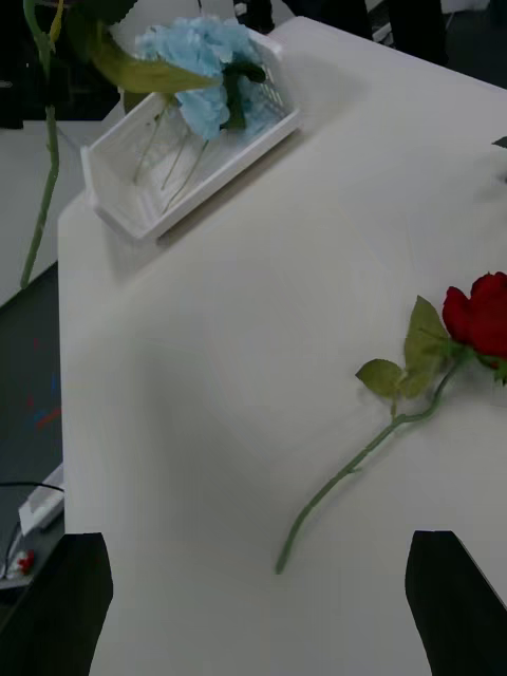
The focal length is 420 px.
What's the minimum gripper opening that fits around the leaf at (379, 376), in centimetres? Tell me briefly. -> Somewhere near 3.6 cm.
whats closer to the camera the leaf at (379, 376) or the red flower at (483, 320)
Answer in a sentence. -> The red flower is closest.
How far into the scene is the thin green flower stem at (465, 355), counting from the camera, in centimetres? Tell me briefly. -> 33.7 cm from the camera.
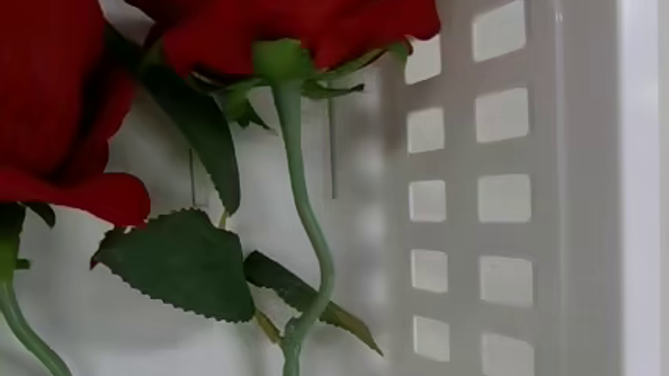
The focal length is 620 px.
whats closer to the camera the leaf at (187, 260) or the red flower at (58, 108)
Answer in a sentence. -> The red flower is closest.
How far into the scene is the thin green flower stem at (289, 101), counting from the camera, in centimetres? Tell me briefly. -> 17.3 cm from the camera.
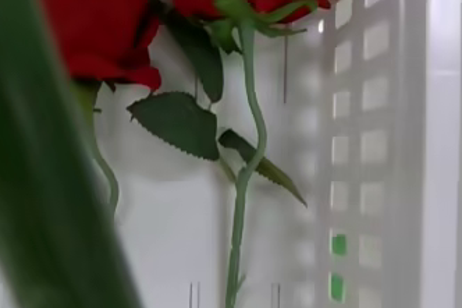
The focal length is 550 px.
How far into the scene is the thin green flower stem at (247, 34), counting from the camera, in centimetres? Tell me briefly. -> 27.0 cm from the camera.
